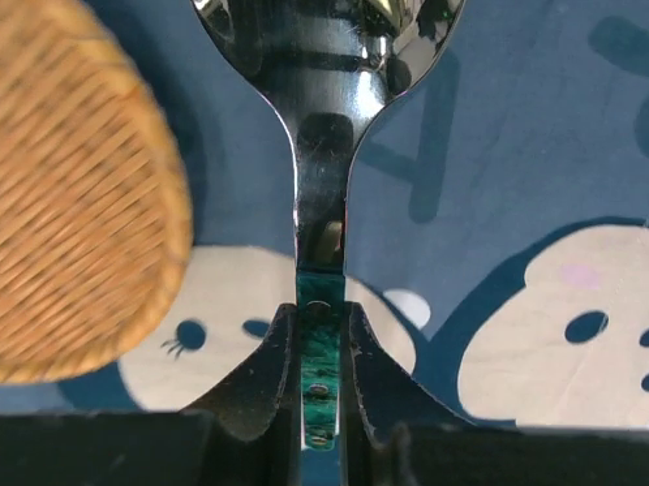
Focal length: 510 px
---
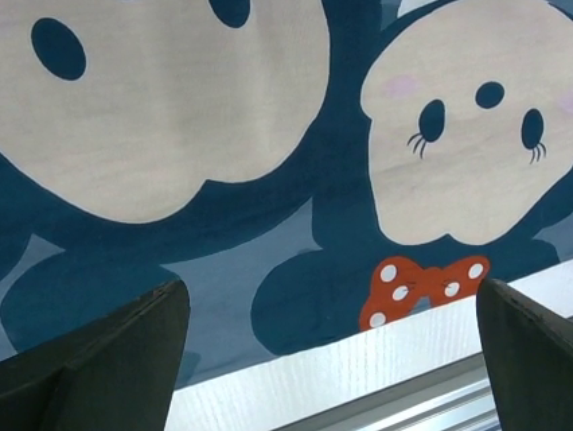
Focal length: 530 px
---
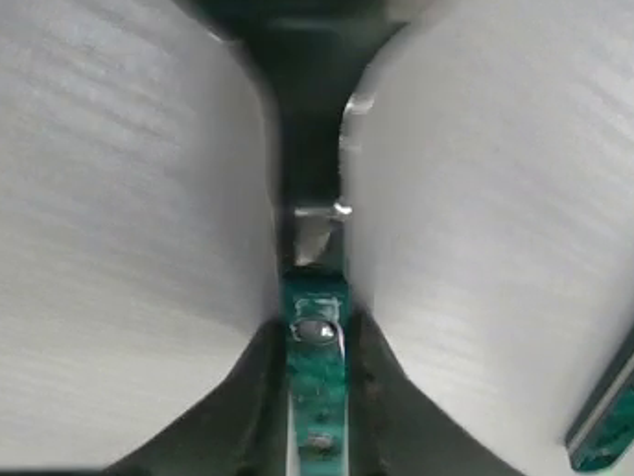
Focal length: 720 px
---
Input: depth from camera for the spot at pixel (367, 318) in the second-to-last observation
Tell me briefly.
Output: 28.4 cm or so.
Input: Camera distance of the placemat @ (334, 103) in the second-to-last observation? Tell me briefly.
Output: 21.3 cm or so.
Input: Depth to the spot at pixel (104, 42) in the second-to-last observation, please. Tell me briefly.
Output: It's about 17.7 cm away.
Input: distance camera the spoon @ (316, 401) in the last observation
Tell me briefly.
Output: 14.6 cm.
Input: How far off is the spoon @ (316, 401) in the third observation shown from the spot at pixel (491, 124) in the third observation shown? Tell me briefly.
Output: Close to 6.8 cm.
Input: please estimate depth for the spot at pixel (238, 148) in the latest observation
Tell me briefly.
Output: 11.2 cm or so.
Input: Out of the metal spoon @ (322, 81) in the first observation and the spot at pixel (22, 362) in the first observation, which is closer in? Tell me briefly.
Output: The metal spoon @ (322, 81) in the first observation is closer.
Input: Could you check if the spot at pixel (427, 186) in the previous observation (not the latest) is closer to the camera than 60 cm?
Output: yes
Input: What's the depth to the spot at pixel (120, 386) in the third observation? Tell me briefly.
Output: The spot at pixel (120, 386) in the third observation sits about 16.0 cm away.
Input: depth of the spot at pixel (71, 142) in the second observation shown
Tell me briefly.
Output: 19.1 cm, roughly.
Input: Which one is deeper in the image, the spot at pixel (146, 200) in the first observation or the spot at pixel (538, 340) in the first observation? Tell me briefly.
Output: Probably the spot at pixel (538, 340) in the first observation.
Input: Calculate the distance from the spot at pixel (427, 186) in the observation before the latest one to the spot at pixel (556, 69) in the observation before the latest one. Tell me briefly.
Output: Somewhere around 8.1 cm.
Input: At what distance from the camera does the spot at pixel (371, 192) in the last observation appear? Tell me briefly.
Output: Looks like 11.9 cm.
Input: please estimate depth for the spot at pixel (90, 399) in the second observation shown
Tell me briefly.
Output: Depth: 9.3 cm.
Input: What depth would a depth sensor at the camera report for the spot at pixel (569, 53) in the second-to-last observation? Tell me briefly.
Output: Around 23.5 cm.
